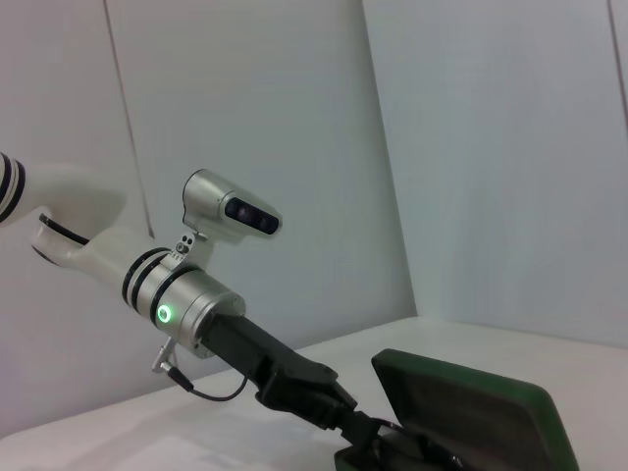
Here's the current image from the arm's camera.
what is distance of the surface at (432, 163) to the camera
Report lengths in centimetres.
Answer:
Roughly 86.5 centimetres.
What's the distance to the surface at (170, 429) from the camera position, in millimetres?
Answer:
It's roughly 627 millimetres from the lens.
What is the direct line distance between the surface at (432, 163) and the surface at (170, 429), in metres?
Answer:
0.505 metres or so.
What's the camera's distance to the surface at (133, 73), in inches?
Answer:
Approximately 30.4 inches.
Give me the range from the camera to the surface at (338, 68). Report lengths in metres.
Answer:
The camera is 0.921 metres from the surface at (338, 68).
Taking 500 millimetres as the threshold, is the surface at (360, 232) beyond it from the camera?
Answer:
yes
